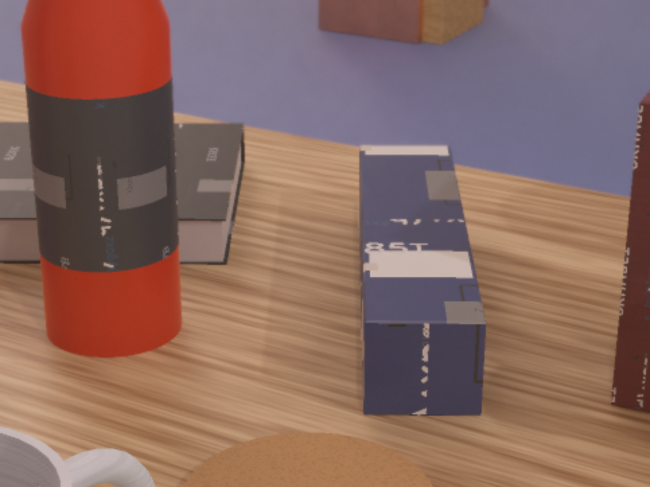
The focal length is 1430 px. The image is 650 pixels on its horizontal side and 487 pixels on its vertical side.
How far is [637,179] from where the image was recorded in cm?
53.4

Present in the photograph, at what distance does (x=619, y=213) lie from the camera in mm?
760

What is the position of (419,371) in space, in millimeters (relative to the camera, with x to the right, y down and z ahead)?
(37, 50, 557)

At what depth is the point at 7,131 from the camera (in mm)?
806

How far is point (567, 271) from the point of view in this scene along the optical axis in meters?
0.69

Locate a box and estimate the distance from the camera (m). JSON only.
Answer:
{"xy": [417, 287], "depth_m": 0.577}

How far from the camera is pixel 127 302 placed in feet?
1.97

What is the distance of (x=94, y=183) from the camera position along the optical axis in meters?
0.58

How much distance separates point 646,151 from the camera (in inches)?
20.80

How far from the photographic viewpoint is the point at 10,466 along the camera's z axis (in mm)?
397

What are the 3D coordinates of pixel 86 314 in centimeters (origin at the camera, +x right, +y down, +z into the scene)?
(-10.0, 3.0, 60.2)
